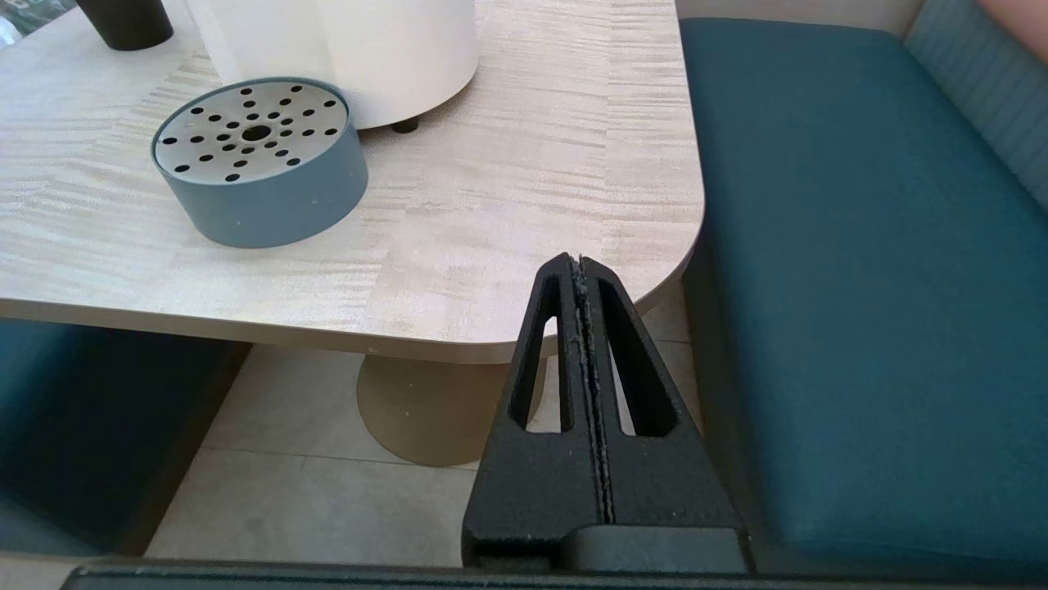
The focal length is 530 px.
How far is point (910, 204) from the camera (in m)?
0.796
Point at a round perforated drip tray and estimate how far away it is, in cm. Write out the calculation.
Position in the image: (256, 148)
Opposite edges: (173, 191), (355, 134)
Size in pixels = sqrt((355 - 173)**2 + (191 - 134)**2) = 191 px
Physical size ~ 11.1 cm
Distance from the camera = focal length * physical size / size in pixels = 530 * 11.1 / 191 = 30.8 cm
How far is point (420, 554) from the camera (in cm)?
95.7
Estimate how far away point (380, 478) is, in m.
1.047
